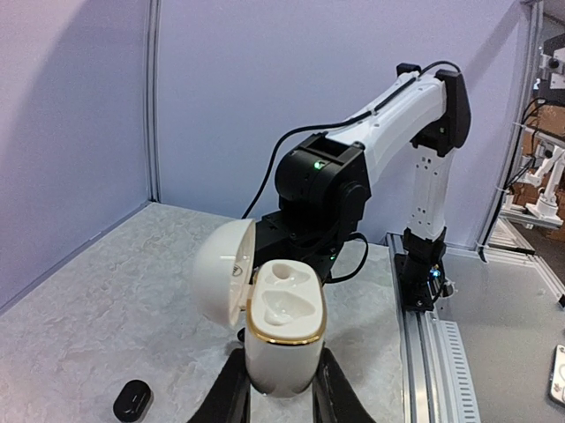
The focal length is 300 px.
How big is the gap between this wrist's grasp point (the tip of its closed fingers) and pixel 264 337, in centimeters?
3.0

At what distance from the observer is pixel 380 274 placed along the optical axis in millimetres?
638

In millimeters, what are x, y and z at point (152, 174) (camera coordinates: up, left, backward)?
(104, 410, -904)

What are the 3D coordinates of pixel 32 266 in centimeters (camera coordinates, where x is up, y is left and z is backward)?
(-12.9, 53.7, -49.0)

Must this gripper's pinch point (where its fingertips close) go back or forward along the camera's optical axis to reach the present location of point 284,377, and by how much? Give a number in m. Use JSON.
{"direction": "back", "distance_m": 0.017}

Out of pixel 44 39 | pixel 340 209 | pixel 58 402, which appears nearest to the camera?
pixel 340 209

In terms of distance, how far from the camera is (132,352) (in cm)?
39.2

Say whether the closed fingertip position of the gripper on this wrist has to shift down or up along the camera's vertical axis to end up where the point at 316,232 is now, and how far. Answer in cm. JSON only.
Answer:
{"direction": "up", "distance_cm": 3.0}

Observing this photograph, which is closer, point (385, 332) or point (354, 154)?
point (354, 154)

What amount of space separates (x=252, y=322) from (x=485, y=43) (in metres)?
0.82

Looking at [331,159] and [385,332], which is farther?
[385,332]

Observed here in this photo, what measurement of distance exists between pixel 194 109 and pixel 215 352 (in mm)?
647

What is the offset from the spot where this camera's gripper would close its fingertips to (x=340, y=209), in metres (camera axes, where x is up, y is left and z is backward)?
(0.051, -0.050, -0.157)

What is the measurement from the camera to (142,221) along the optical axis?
760 millimetres

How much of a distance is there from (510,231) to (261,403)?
3.461 feet

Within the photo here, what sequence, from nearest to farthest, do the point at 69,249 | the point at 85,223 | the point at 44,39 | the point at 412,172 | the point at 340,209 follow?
the point at 340,209, the point at 44,39, the point at 69,249, the point at 85,223, the point at 412,172

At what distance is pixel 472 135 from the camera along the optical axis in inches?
25.38

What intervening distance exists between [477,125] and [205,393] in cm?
81.2

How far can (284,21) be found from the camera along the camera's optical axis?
0.65 meters

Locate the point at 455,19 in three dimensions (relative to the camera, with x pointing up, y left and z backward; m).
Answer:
(0.456, -0.428, -0.546)

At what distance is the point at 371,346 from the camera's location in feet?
1.47

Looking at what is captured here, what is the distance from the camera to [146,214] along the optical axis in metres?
0.80

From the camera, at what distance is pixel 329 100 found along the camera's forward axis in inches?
27.88

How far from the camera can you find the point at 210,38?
2.327 feet

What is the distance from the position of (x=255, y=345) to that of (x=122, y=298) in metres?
0.53

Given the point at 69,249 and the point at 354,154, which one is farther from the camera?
the point at 69,249

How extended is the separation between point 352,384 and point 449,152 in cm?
37.0
